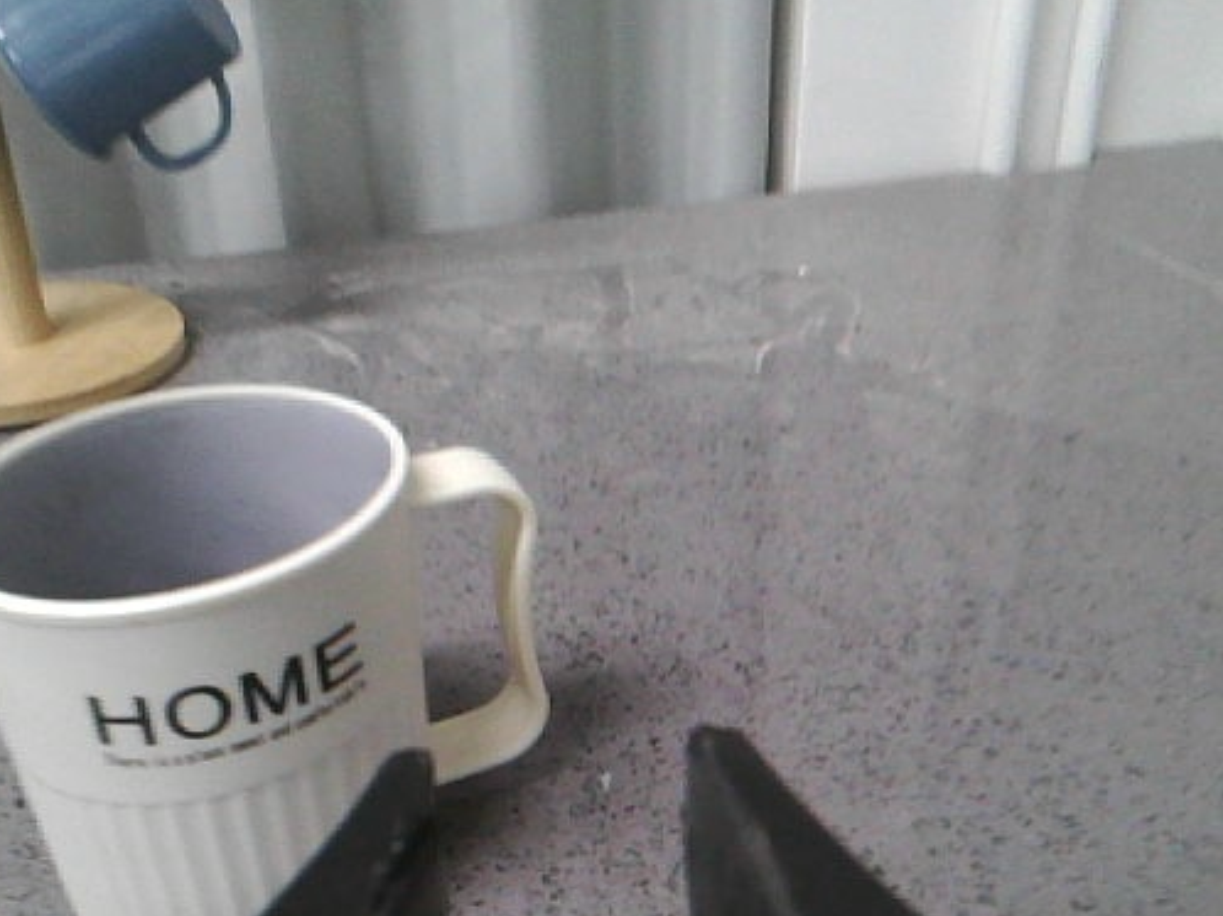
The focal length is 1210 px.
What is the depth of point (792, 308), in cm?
53.4
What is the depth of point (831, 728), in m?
0.296
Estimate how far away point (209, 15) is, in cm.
42.3
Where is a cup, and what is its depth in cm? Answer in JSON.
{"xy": [173, 627], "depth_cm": 18.7}
